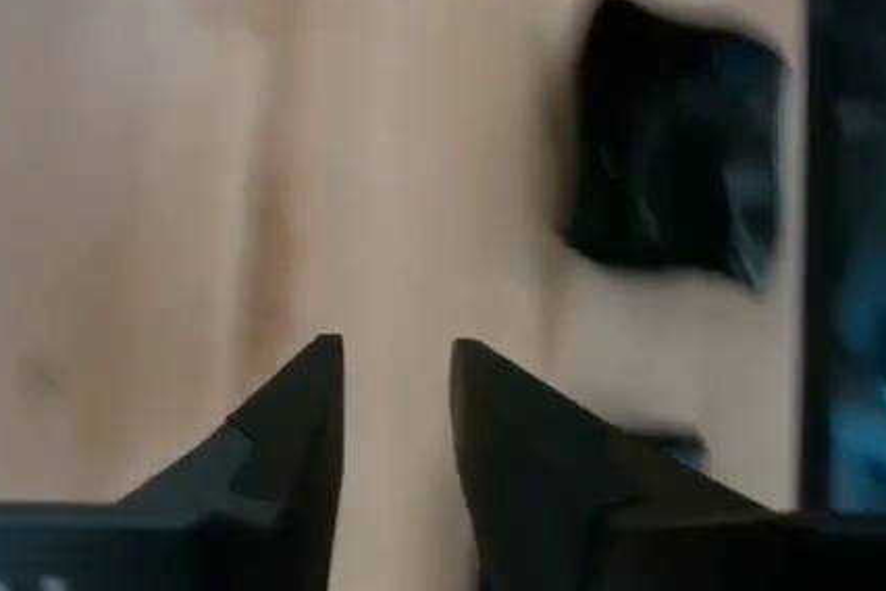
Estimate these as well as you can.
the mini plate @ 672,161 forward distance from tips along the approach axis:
104 millimeters
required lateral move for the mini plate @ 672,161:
right
